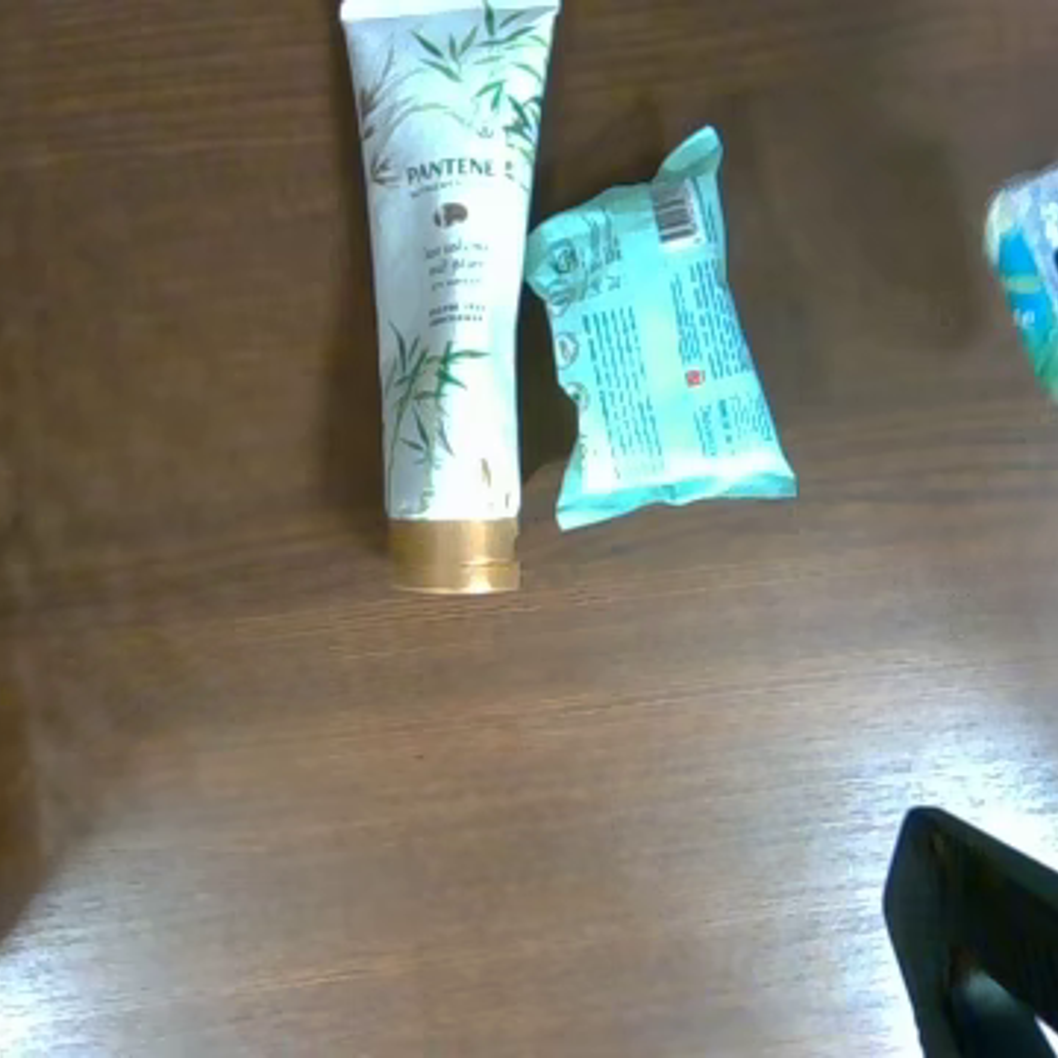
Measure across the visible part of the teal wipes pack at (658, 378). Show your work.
Physical size ≈ 11.2 cm
Opposite edges: (631, 185), (677, 505)
Apparent size = √((677 - 631)² + (505 - 185)²) = 323 px
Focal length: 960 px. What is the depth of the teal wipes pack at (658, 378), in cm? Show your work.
Distance from the camera = focal length × physical size / apparent size = 960 × 11.2 / 323 = 33.3 cm
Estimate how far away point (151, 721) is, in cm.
38.8
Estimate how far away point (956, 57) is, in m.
0.35
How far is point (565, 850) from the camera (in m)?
0.40
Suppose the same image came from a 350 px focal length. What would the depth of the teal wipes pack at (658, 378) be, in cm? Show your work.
Distance from the camera = focal length × physical size / apparent size = 350 × 11.2 / 323 = 12.1 cm
